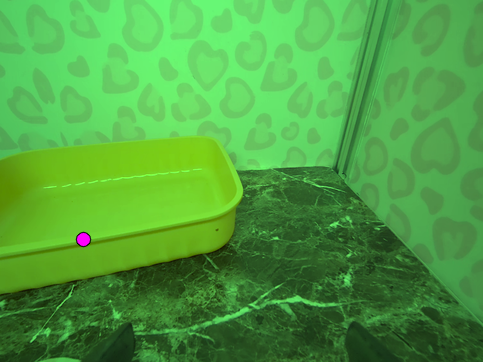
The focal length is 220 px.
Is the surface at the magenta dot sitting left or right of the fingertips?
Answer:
Left.
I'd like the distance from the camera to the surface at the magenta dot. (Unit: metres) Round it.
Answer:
Around 0.20 m.
